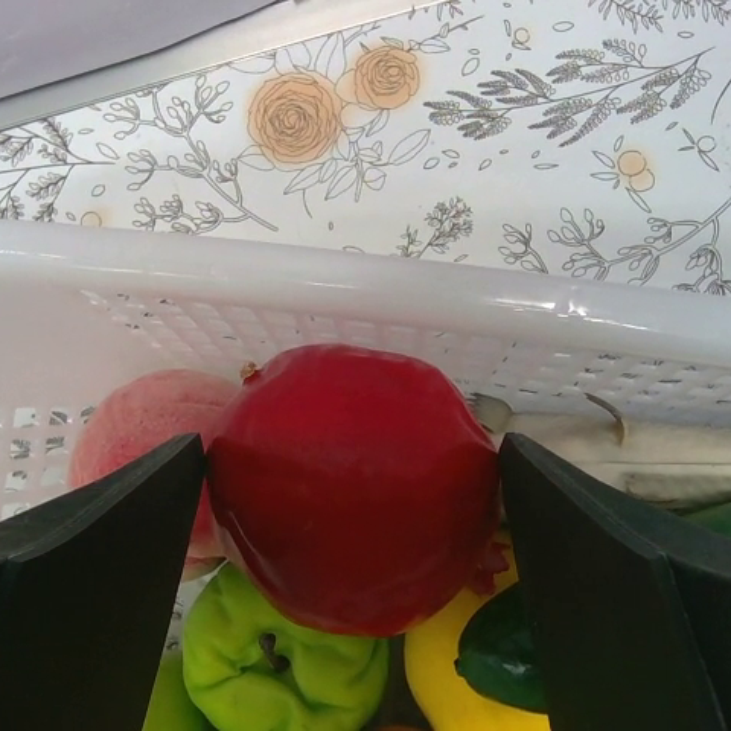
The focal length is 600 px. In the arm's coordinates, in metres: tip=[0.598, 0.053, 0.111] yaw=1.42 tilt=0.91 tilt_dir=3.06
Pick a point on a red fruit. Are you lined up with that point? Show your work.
Red fruit: pixel (347, 459)
Spot straight below the gripper: (349, 449)
Error right in the image: about 0.002 m
Error up in the image: about 0.000 m
Image right, in the arm's axes = (cos(yaw), sin(yaw)) = (cos(1.42), sin(1.42)) = (0.150, 0.989)
Image up, in the arm's axes = (-sin(yaw), cos(yaw)) = (-0.989, 0.150)
Move = error right * image right + error up * image up = 0.002 * (0.150, 0.989) + 0.000 * (-0.989, 0.150) = (0.000, 0.002) m
New position = tip + move = (0.598, 0.053) + (0.000, 0.002) = (0.598, 0.055) m
Length of the move = sqrt(0.000^2 + 0.002^2) = 0.002 m
Lined up (within 0.02 m)? 0.002 < 0.02, so yes
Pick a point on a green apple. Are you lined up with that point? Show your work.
Green apple: pixel (279, 670)
Spot straight below the gripper: (349, 449)
Error right in the image: about -0.023 m
Error up in the image: about -0.067 m
Image right, in the arm's axes = (cos(yaw), sin(yaw)) = (cos(1.42), sin(1.42)) = (0.150, 0.989)
Image up, in the arm's axes = (-sin(yaw), cos(yaw)) = (-0.989, 0.150)
Move = error right * image right + error up * image up = -0.023 * (0.150, 0.989) + (-0.067) * (-0.989, 0.150) = (0.063, -0.033) m
New position = tip + move = (0.598, 0.053) + (0.063, -0.033) = (0.661, 0.020) m
Length of the move = sqrt(0.063^2 + (-0.033)^2) = 0.071 m
Lined up (within 0.02 m)? 0.071 >= 0.02, so no
